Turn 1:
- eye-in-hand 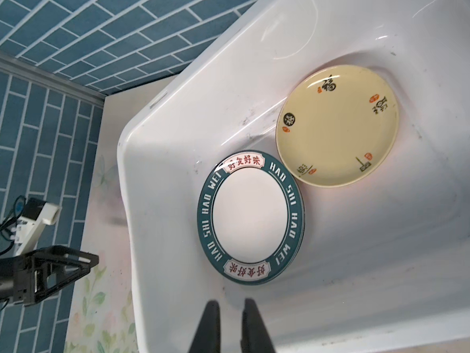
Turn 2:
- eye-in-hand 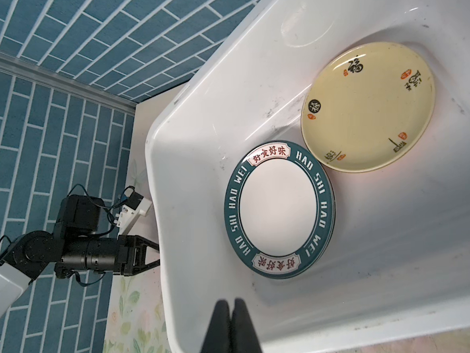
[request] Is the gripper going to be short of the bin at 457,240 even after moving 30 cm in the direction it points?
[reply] no
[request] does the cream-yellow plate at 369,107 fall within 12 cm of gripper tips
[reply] no
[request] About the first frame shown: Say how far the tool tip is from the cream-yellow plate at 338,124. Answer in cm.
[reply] about 30.3 cm
